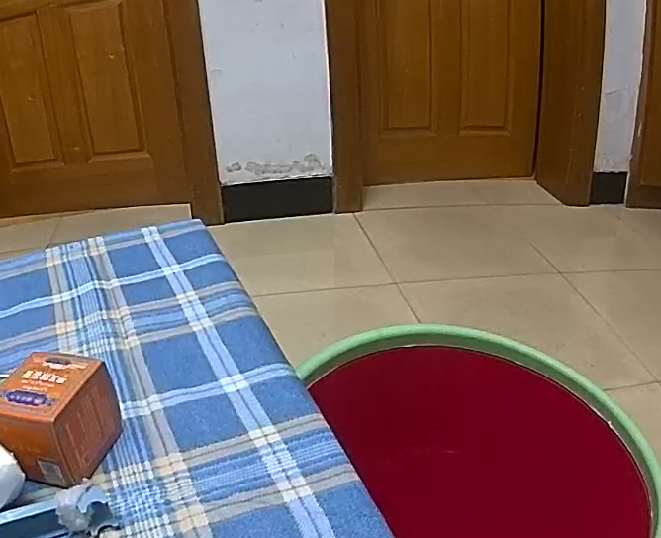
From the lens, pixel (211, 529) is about 0.2 m away.
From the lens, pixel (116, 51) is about 1.8 m away.
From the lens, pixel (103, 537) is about 0.2 m away.
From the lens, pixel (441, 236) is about 1.8 m away.
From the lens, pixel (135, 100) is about 1.9 m away.
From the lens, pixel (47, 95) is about 1.9 m away.
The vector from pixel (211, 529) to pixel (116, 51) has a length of 1.9 m.
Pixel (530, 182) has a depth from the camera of 2.3 m.
